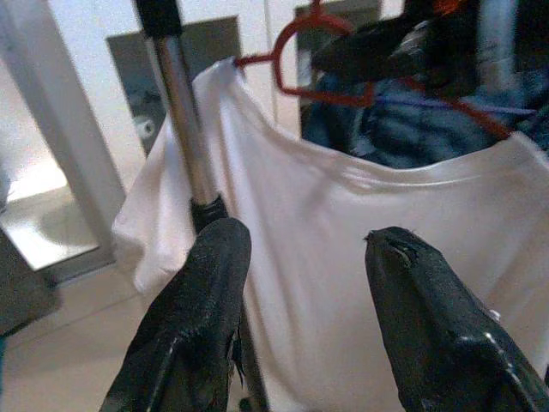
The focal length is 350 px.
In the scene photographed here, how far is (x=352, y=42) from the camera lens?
198 millimetres

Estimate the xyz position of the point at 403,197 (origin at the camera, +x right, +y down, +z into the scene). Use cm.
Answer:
(10.8, -0.8, 29.6)

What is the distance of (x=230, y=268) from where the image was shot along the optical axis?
0.078m

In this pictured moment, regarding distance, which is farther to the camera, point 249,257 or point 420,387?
point 249,257

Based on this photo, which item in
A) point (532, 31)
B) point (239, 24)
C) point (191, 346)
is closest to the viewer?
point (191, 346)

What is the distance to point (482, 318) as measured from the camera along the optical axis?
62 millimetres

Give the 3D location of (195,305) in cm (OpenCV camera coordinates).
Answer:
(-1.5, 1.8, 6.5)

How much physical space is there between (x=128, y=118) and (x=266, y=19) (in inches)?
12.88

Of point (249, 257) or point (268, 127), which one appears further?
point (268, 127)

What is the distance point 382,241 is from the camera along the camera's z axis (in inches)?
3.49

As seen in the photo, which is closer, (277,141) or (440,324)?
(440,324)

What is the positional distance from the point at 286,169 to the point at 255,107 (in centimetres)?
6.4

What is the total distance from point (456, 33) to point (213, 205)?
0.182 metres

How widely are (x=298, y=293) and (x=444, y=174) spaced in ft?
0.658

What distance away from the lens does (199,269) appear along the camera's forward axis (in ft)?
0.239

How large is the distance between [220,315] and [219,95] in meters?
0.268

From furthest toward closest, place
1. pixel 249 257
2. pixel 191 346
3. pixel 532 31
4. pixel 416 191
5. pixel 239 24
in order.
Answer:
1. pixel 239 24
2. pixel 416 191
3. pixel 532 31
4. pixel 249 257
5. pixel 191 346

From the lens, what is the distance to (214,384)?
6.9cm

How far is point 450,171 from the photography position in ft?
0.919

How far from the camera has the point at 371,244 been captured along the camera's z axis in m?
0.099

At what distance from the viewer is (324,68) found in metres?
0.225

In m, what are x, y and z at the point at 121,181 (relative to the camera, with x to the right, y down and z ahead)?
(-0.316, -0.052, 0.715)

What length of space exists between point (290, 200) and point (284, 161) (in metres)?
0.041
